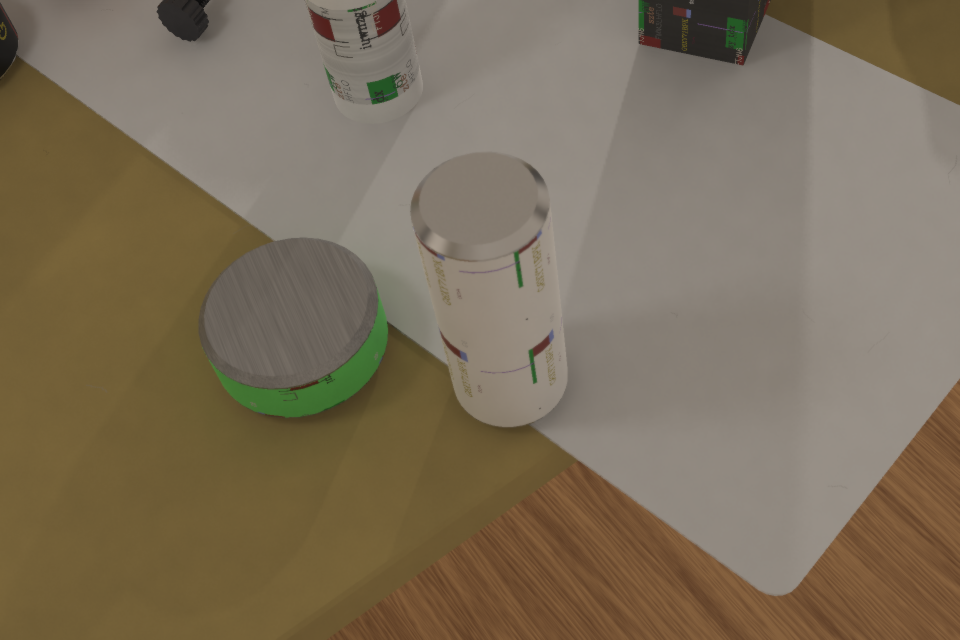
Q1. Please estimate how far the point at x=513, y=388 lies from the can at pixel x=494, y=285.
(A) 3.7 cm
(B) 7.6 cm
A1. B

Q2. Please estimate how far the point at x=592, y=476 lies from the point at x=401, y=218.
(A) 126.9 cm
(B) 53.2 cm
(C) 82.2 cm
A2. C

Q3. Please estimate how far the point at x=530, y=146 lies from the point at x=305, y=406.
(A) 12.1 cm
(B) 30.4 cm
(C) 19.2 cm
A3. C

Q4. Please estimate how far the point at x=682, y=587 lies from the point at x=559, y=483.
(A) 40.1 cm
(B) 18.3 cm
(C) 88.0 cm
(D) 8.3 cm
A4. B

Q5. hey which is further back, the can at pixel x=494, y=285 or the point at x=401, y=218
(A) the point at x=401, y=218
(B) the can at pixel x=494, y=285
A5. A

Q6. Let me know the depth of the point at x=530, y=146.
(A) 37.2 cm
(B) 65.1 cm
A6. B

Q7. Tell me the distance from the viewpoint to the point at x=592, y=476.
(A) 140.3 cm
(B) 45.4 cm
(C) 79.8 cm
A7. A

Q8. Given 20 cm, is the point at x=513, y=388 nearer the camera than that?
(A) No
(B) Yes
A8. A

